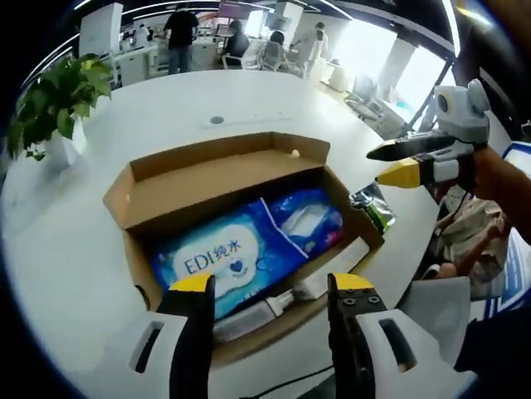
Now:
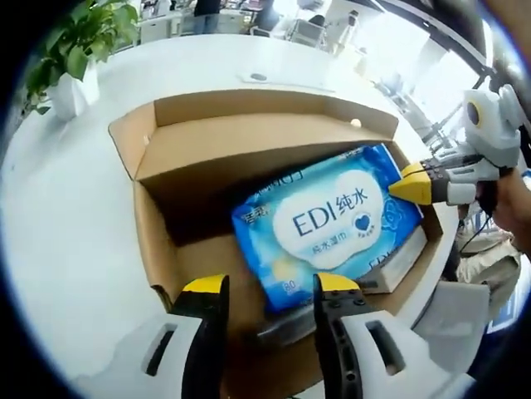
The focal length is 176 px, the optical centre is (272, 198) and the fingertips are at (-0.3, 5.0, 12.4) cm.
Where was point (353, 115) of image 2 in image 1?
[293, 146]
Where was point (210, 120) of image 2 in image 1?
[174, 173]
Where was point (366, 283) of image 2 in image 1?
[296, 292]
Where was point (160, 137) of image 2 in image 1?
[138, 193]
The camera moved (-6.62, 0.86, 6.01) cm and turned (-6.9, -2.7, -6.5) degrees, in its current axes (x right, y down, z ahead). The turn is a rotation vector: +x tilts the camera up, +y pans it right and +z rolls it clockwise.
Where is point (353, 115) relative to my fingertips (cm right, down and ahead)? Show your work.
In image 1: (293, 146)
Lens distortion: too large to triangulate
Depth by eye ≈ 25.1 cm
Right of the camera ≈ 13.7 cm
Down from the camera ≈ -14.0 cm
From the fingertips = (right, down, depth) − fingertips = (13.7, -14.0, 25.1) − (-0.3, 5.0, 12.4) = (14.0, -19.0, 12.7) cm
Between the fingers? no
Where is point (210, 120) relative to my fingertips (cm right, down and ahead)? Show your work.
In image 1: (174, 173)
Lens distortion: too large to triangulate
Depth by eye ≈ 20.1 cm
Right of the camera ≈ -8.0 cm
Down from the camera ≈ -10.1 cm
From the fingertips = (right, down, depth) − fingertips = (-8.0, -10.1, 20.1) − (-0.3, 5.0, 12.4) = (-7.7, -15.1, 7.7) cm
Between the fingers? no
